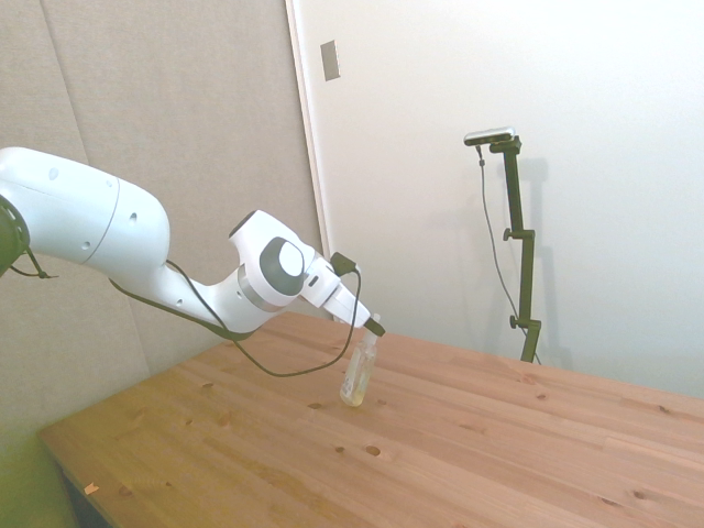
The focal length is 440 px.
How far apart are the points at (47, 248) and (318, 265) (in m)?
0.397
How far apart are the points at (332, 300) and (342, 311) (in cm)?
2.5
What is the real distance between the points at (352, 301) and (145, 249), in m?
0.338
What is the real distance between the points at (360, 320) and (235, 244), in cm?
24.0
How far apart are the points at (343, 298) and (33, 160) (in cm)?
45.0
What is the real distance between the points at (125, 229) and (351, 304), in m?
0.366
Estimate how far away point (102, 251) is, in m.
0.477
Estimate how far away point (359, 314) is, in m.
0.734
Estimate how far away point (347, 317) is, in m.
0.729
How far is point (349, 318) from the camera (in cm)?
73.1
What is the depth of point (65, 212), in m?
0.438
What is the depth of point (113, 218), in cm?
47.3
